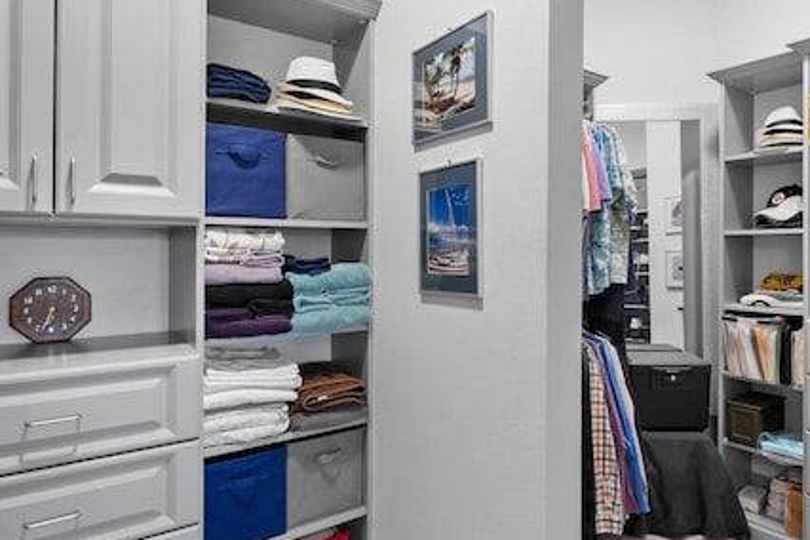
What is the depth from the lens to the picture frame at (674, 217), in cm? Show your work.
Opposite edges: (673, 196), (673, 234)
Actual span parallel to the image plane ≈ 20.4 cm
Span in pixels = 234 - 196 = 38 px
Focal length ≈ 570 px
Distance = focal length * actual span / span in pixels = 570 * 20.4 / 38 = 306.0 cm
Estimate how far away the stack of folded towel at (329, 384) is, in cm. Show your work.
Opposite edges: (297, 391), (366, 391)
Actual span parallel to the image plane ≈ 24.6 cm
Span in pixels = 366 - 297 = 69 px
Distance = focal length * actual span / span in pixels = 570 * 24.6 / 69 = 203.2 cm
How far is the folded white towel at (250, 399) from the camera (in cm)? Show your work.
Opposite edges: (203, 402), (297, 393)
Actual span parallel to the image plane ≈ 29.3 cm
Span in pixels = sqrt((297 - 203)^2 + (402 - 393)^2) = 94 px
Distance = focal length * actual span / span in pixels = 570 * 29.3 / 94 = 177.7 cm
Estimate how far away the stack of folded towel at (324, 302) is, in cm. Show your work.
Opposite edges: (291, 298), (371, 298)
Actual span parallel to the image plane ≈ 27.6 cm
Span in pixels = 371 - 291 = 80 px
Distance = focal length * actual span / span in pixels = 570 * 27.6 / 80 = 196.7 cm
